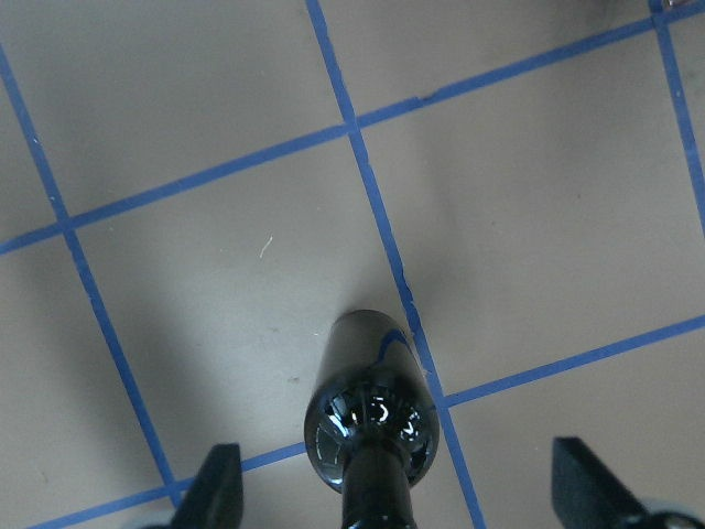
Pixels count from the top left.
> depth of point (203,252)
Roughly 40.8 centimetres.
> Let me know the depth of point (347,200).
It's 40.1 centimetres away.
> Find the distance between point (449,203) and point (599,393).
About 20.3 centimetres apart.
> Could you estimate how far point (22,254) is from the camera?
Close to 40.9 centimetres.
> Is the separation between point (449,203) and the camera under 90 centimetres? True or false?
True.
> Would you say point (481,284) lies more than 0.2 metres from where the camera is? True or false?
True.
